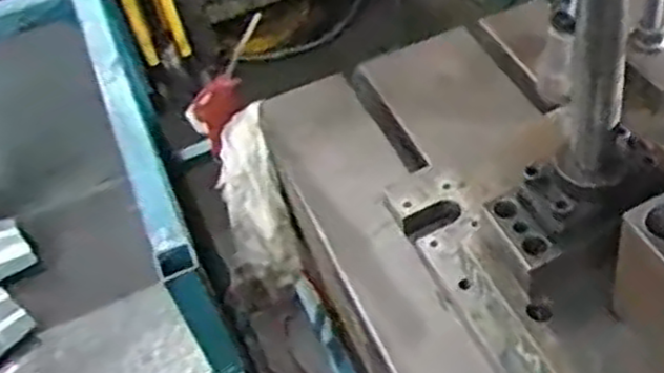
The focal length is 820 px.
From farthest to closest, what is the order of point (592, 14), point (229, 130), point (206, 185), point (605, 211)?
point (206, 185) → point (229, 130) → point (605, 211) → point (592, 14)

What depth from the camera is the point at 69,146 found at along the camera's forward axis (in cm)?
159.2

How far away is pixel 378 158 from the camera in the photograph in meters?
0.88

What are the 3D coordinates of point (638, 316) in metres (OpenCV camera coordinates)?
(0.204, 0.088, 0.523)

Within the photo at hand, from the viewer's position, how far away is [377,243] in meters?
0.88

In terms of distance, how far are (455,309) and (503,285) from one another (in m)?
0.14

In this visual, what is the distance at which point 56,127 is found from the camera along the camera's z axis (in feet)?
5.07

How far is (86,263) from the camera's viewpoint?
62.21 inches

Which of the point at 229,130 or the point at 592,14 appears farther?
the point at 229,130

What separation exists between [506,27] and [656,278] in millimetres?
521

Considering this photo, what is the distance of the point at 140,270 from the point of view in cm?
160.8

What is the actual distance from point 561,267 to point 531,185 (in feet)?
0.21

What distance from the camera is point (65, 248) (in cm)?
159.3

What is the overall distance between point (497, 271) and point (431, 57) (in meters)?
0.46

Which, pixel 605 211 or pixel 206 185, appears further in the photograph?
pixel 206 185

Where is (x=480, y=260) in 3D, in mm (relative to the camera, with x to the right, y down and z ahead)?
(116, 57, 627)

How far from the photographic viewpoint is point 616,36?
472 mm

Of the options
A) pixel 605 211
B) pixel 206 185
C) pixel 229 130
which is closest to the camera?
pixel 605 211

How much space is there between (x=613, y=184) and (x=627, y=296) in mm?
78

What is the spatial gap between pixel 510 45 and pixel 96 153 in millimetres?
929

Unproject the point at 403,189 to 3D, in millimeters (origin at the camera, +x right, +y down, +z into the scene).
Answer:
(78, 3, 871)

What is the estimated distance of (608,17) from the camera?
0.46 m
